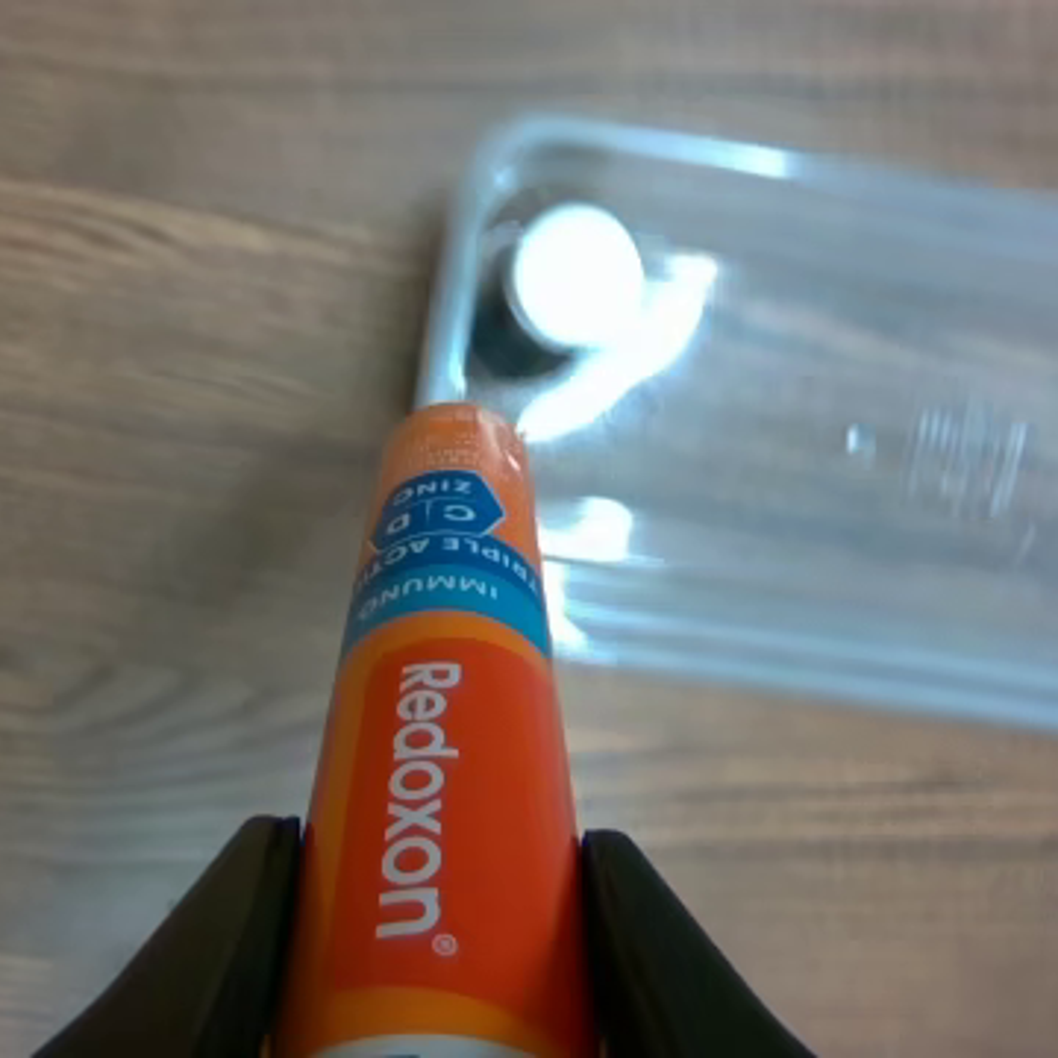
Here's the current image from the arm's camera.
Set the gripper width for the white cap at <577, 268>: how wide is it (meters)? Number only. 0.031
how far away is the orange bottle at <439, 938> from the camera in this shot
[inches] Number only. 2.8
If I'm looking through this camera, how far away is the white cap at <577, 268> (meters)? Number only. 0.217
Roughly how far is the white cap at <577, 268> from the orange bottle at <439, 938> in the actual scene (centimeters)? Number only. 17.4
